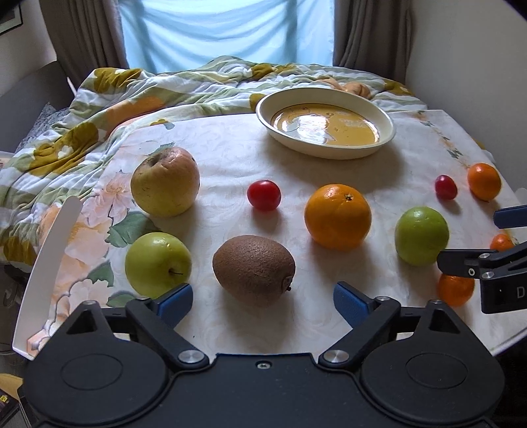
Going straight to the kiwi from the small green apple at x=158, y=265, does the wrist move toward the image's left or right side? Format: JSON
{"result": "right"}
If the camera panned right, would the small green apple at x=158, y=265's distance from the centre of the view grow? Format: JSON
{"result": "yes"}
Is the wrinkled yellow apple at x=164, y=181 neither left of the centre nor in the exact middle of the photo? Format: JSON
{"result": "no"}
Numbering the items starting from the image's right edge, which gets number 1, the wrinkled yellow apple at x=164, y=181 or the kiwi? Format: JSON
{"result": "the kiwi"}
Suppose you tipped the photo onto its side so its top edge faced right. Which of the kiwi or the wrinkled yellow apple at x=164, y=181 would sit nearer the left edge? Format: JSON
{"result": "the kiwi"}
